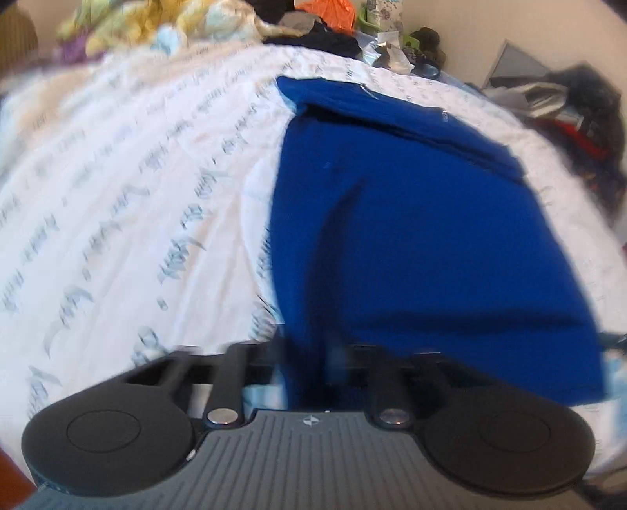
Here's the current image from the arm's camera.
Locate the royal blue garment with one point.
(412, 235)
